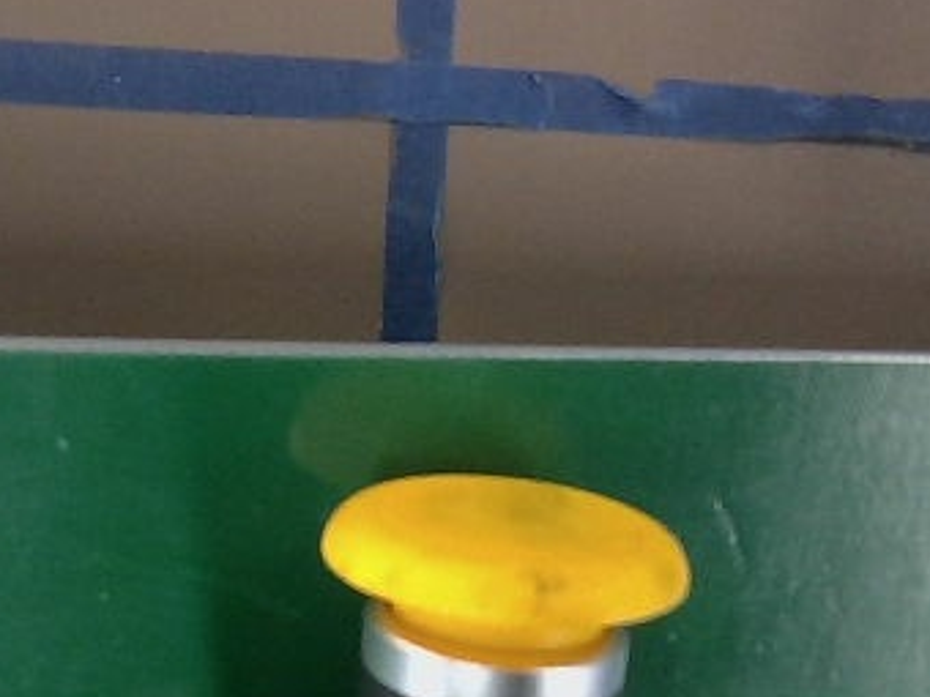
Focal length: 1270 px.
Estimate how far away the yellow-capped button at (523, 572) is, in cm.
14.7
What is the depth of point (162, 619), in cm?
15.8
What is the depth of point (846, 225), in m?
0.236
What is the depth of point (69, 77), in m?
0.211
